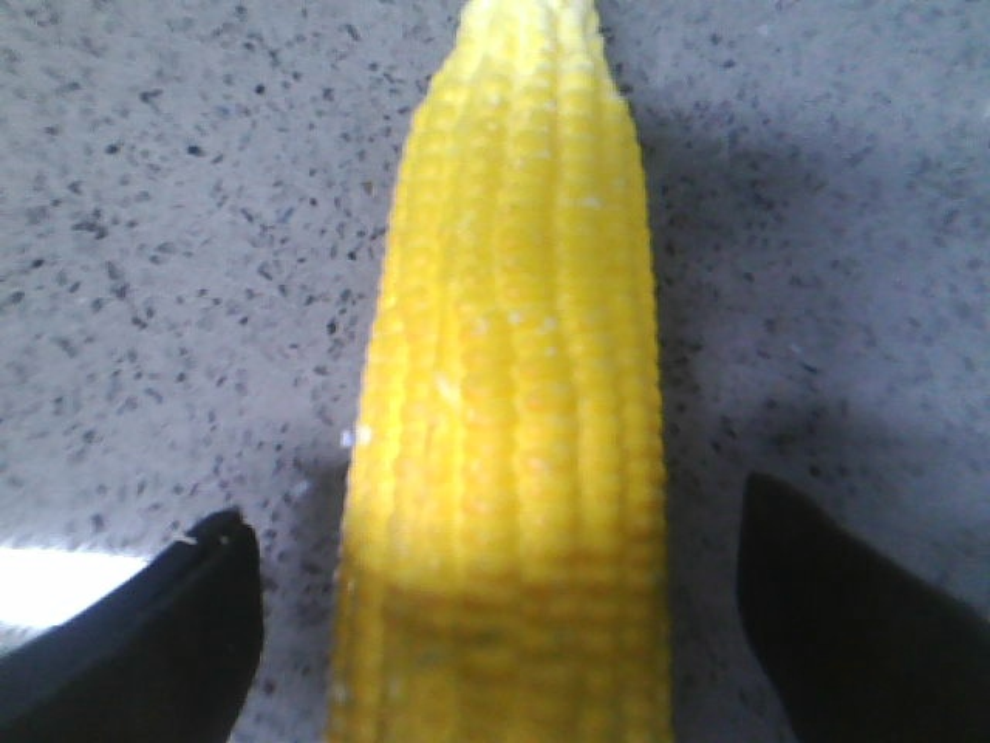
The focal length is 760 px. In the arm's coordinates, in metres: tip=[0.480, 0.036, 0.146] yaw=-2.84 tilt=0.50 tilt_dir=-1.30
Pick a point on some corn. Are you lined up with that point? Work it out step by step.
Corn: pixel (500, 615)
Going straight down, the gripper lands at: (509, 562)
Error right in the image ≈ -0.002 m
Error up in the image ≈ -0.004 m
Image right, in the arm's axes = (cos(yaw), sin(yaw)) = (cos(-2.84), sin(-2.84)) = (-0.955, -0.297)
Image up, in the arm's axes = (-sin(yaw), cos(yaw)) = (0.297, -0.955)
Move = error right × image right + error up × image up = -0.002 × (-0.955, -0.297) + (-0.004) × (0.297, -0.955) = (0.001, 0.004) m
Target = tip + move = (0.480, 0.036) + (0.001, 0.004) = (0.481, 0.040) m
Distance to move = √(0.001² + 0.004²) = 0.004 m
Lined up (within 0.02 m)? 0.004 < 0.02, so yes
